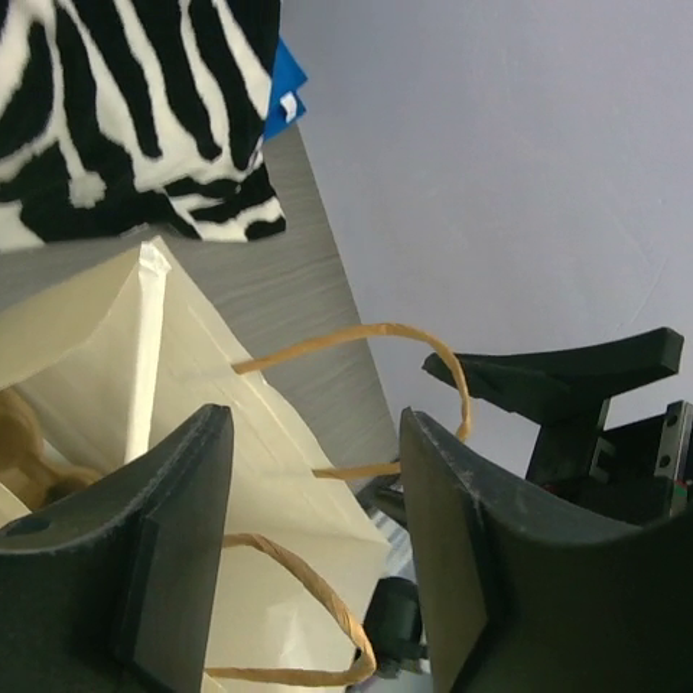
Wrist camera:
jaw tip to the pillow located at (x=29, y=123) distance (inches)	12.0
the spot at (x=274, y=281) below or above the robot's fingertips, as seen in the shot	above
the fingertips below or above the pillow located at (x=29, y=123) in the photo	below
